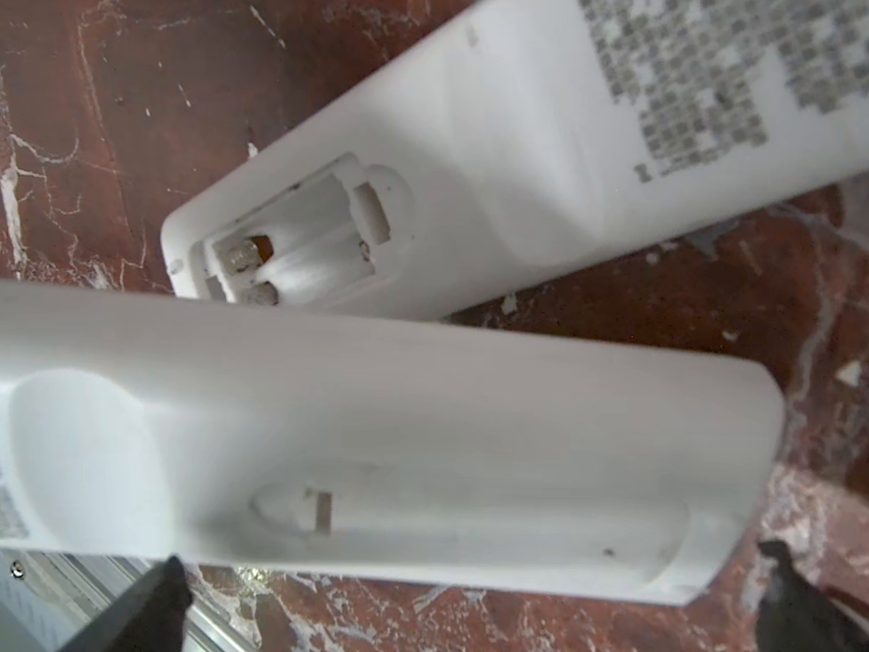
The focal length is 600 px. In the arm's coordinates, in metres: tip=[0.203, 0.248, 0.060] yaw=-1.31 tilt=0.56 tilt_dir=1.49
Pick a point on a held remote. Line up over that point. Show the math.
Held remote: at (277, 418)
Going straight down, the gripper lands at: (466, 581)
Offset right in the picture: about -0.021 m
Offset up in the picture: about 0.029 m
Picture right, in the arm's axes = (cos(yaw), sin(yaw)) = (cos(-1.31), sin(-1.31)) = (0.258, -0.966)
Picture up, in the arm's axes = (-sin(yaw), cos(yaw)) = (0.966, 0.258)
Move = offset right * picture right + offset up * picture up = -0.021 * (0.258, -0.966) + 0.029 * (0.966, 0.258) = (0.023, 0.028) m
Goal = tip + move = (0.203, 0.248) + (0.023, 0.028) = (0.226, 0.276) m
Length of the move = sqrt(0.023^2 + 0.028^2) = 0.036 m
Lined up before the move (within 0.02 m)? 0.036 >= 0.02, so no
